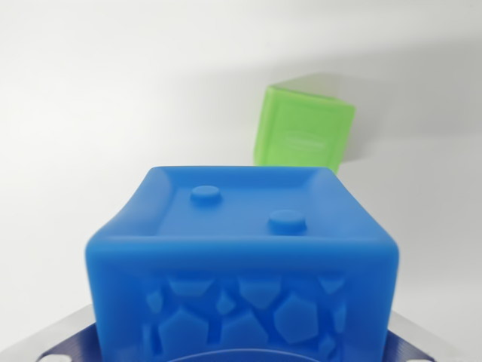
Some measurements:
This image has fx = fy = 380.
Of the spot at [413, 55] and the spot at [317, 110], the spot at [317, 110] is higher.
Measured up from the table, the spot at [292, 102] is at five centimetres.
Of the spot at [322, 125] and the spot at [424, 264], the spot at [424, 264] is lower.
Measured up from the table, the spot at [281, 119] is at five centimetres.
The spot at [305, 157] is five centimetres above the table.
